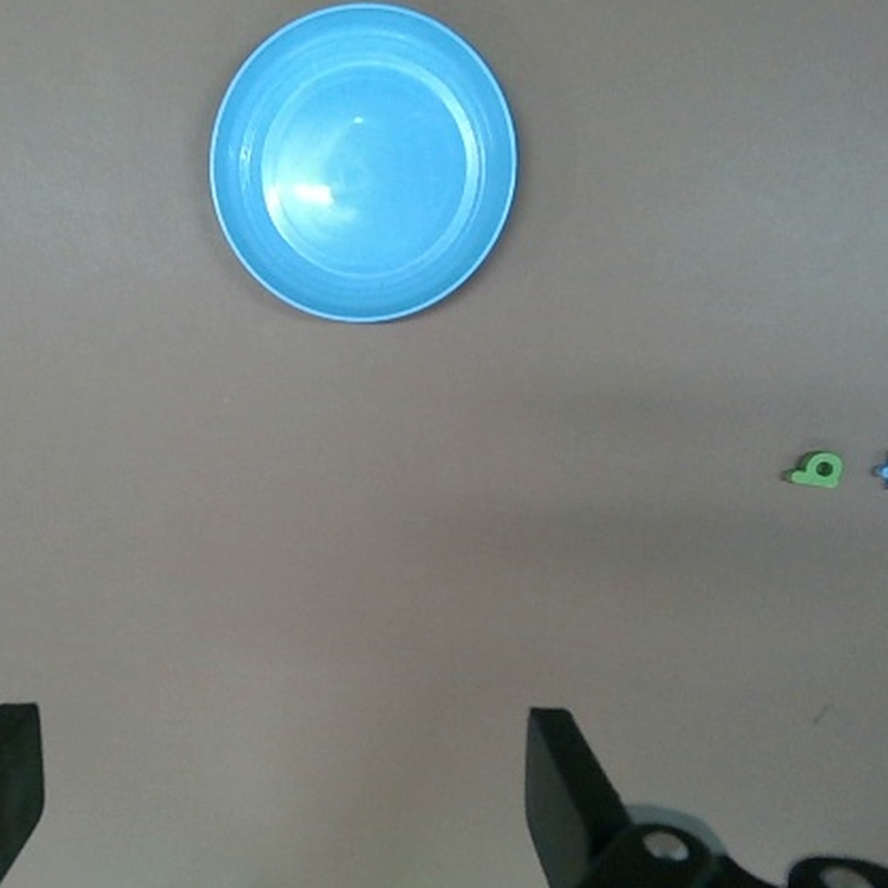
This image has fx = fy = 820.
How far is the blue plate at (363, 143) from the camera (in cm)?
51.4
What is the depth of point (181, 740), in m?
0.645
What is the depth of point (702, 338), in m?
0.562
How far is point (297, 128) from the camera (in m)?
0.549
